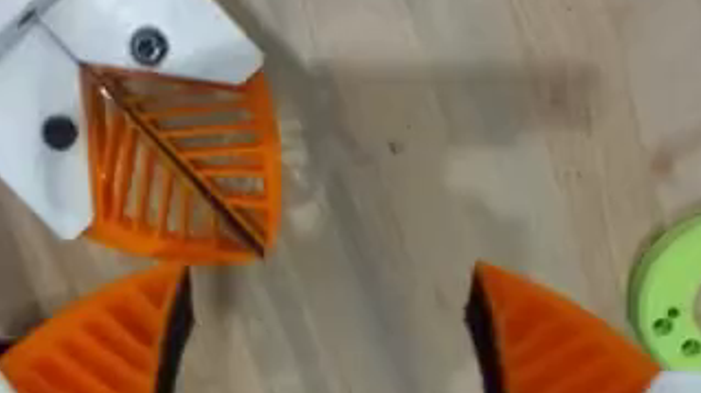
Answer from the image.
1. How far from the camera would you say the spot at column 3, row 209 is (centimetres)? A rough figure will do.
42 cm
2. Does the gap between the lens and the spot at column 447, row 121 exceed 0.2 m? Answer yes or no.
yes
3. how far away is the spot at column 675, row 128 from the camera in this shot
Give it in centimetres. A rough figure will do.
41 cm
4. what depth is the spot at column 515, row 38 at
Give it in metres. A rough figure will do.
0.41 m
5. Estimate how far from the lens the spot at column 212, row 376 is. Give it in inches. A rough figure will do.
17 in
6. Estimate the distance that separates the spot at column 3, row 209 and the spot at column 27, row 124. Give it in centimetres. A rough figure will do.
20 cm
